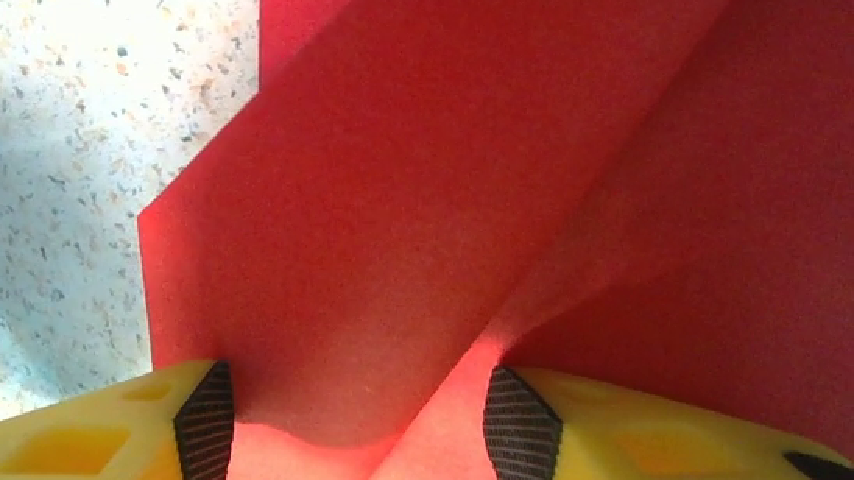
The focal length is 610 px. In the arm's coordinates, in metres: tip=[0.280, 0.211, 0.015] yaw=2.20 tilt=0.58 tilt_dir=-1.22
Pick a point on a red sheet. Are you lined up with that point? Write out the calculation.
Red sheet: at (402, 181)
Where the gripper would land: (388, 366)
Offset right in the picture ≈ 0.003 m
Offset up in the picture ≈ 0.033 m
Picture right, in the arm's axes = (cos(yaw), sin(yaw)) = (cos(2.20), sin(2.20)) = (-0.589, 0.808)
Picture up, in the arm's axes = (-sin(yaw), cos(yaw)) = (-0.808, -0.589)
Move = offset right × picture right + offset up × picture up = 0.003 × (-0.589, 0.808) + 0.033 × (-0.808, -0.589) = (-0.028, -0.017) m
New position = tip + move = (0.280, 0.211) + (-0.028, -0.017) = (0.252, 0.194) m
Length of the move = √((-0.028)² + (-0.017)²) = 0.033 m
Lined up (within 0.02 m)? 0.033 ≥ 0.02, so no
